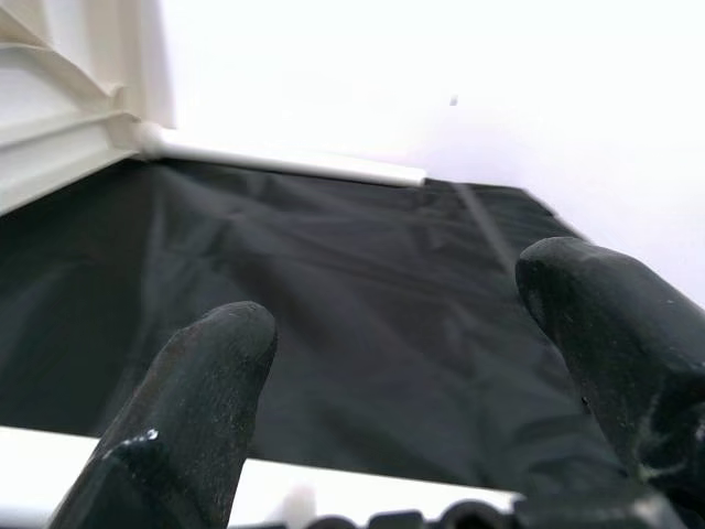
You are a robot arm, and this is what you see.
The difference in camera distance, the surface at <441, 39> minus the surface at <445, 281>, is 14cm.
The distance between the lens and the surface at <296, 249> is 41cm.
Between the surface at <20, 375> and the surface at <166, 274>, the nearer to the camera turns out to be the surface at <20, 375>.
The distance from the camera to the surface at <333, 398> is 27cm.
In the real scene, the surface at <166, 274> and the surface at <296, 249> are separated by 11cm, point to point.
Between the surface at <445, 281> and the surface at <304, 114>, the distance is 32cm.
The surface at <20, 375> and the surface at <441, 39> are 52cm apart.
